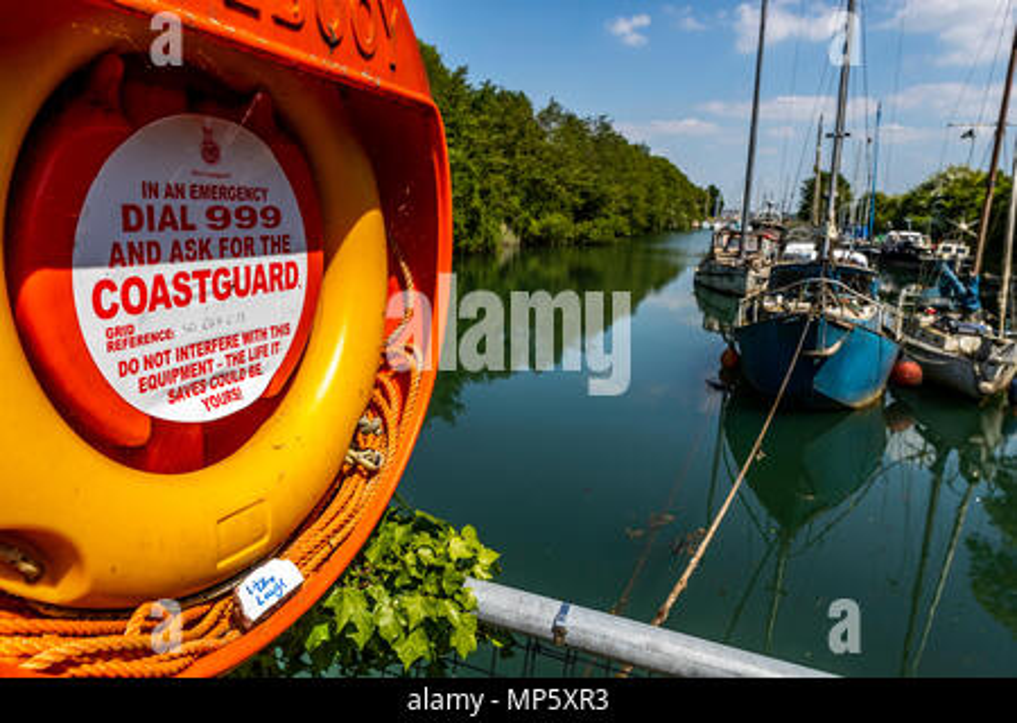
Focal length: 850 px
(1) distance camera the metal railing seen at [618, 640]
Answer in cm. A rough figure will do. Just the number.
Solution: 153
